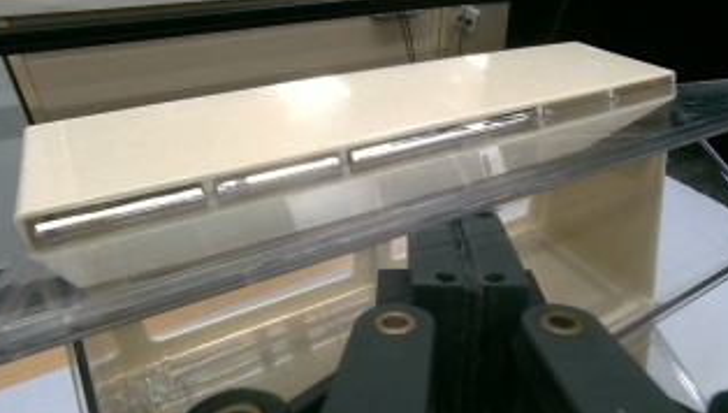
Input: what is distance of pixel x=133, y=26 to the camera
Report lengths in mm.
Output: 944 millimetres.
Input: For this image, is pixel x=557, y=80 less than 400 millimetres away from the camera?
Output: Yep.
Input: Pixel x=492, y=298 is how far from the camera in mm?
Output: 80 millimetres.
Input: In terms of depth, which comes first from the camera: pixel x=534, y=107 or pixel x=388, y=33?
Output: Pixel x=534, y=107.
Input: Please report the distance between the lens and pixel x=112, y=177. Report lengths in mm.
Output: 146 millimetres.
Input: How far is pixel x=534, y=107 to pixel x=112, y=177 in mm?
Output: 154 millimetres.
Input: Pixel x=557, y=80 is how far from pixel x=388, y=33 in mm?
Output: 1283 millimetres.
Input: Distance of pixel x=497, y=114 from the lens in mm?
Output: 194 millimetres.
